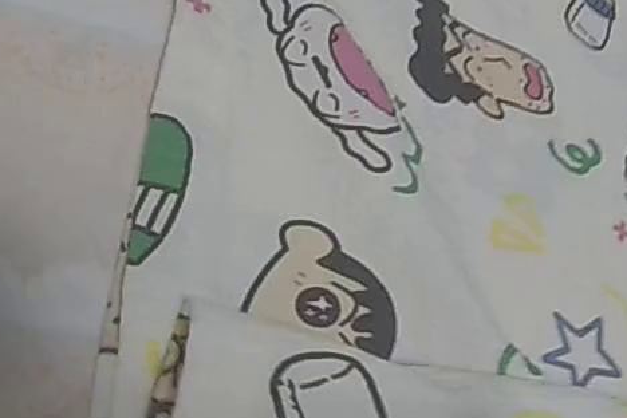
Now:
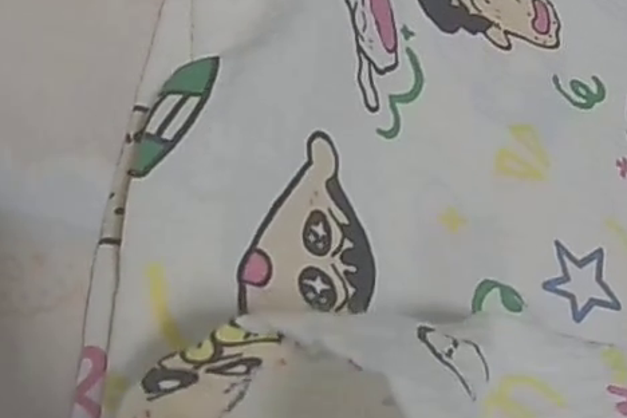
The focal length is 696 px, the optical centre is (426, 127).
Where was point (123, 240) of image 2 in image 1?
[121, 346]
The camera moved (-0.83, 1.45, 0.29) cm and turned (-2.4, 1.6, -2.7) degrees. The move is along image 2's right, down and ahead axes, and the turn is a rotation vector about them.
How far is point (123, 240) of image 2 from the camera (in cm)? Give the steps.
Same point in image 1: (121, 346)
Lens distortion: too large to triangulate
Estimated depth ≈ 13.2 cm
